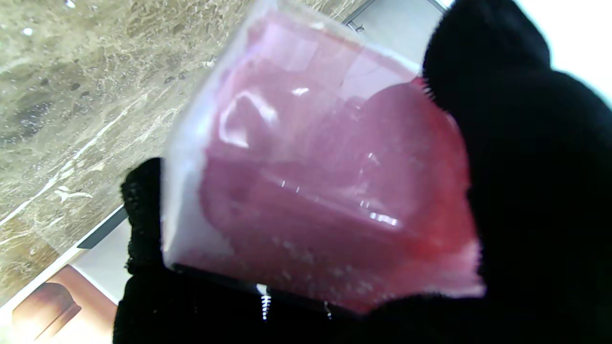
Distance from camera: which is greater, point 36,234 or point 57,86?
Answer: Point 36,234
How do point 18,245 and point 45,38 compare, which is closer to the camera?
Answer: Point 45,38
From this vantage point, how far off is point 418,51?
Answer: 83 cm
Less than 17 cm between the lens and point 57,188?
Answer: No
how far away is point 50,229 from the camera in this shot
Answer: 29 cm
